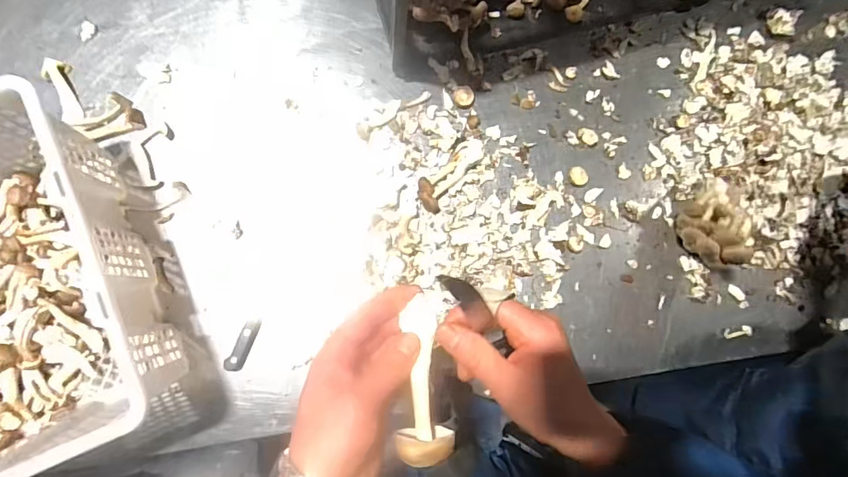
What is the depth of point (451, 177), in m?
0.600
